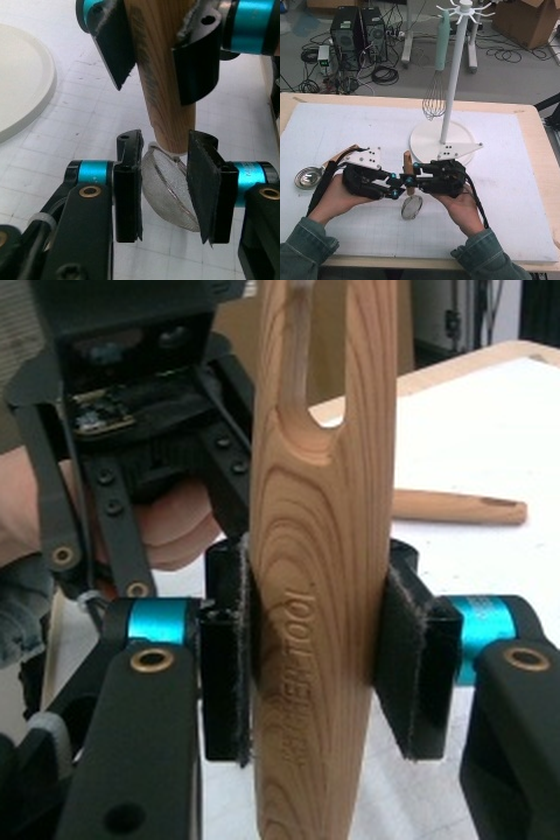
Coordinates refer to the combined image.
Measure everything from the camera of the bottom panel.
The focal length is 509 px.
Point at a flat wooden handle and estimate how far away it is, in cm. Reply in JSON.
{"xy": [321, 514], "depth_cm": 8.1}
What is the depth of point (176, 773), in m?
0.050
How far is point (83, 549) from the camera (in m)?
0.139
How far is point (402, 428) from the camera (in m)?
0.478
